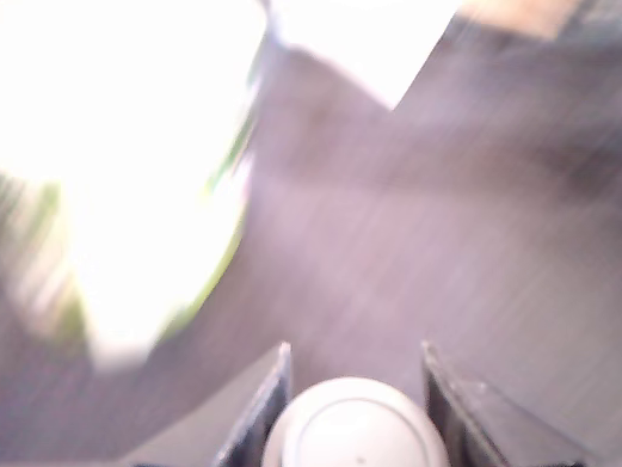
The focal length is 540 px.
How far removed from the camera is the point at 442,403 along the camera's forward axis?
101mm

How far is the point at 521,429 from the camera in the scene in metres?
0.086

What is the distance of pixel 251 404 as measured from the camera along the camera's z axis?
98mm

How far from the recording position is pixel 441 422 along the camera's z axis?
0.102 metres

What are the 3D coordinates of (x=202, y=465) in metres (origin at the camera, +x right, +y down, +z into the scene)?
(-0.015, 0.033, 0.078)

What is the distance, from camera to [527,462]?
7.5 centimetres

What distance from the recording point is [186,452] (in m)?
0.084

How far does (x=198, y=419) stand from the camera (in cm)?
9.4

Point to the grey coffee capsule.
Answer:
(359,459)

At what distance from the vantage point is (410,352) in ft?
0.948
